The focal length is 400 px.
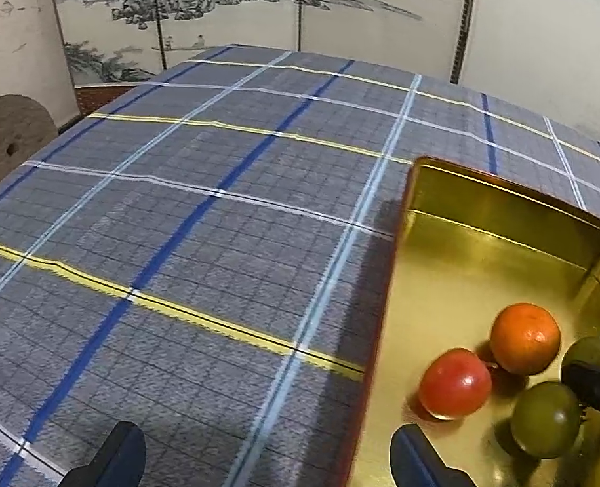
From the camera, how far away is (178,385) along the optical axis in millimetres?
178

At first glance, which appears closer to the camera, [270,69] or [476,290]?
[476,290]

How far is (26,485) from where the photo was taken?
0.13m

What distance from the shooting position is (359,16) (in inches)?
36.49

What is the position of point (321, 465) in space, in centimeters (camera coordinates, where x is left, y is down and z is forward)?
(-1.1, 9.4, 15.4)

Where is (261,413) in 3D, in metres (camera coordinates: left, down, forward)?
(0.017, 0.077, 0.170)

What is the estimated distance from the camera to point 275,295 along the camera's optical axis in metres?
0.23

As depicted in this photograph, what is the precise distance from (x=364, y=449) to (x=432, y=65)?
0.92 meters

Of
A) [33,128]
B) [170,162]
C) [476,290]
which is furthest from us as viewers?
[33,128]

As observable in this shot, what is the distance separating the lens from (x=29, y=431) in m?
0.15

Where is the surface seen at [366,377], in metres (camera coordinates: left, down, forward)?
(-0.024, 0.046, 0.135)

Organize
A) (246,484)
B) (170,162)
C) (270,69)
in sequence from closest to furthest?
1. (246,484)
2. (170,162)
3. (270,69)

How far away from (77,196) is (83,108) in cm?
156.2

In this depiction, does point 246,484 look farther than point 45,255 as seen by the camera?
No

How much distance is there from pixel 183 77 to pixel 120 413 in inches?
18.71

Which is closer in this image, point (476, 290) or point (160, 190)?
point (476, 290)

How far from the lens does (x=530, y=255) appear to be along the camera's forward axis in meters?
0.27

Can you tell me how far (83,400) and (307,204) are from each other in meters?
0.20

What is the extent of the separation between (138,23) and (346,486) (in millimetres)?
1501

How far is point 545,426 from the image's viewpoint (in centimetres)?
13.9

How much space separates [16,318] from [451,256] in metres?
0.28

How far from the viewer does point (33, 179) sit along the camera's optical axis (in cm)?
32.1

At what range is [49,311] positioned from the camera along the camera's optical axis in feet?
0.68
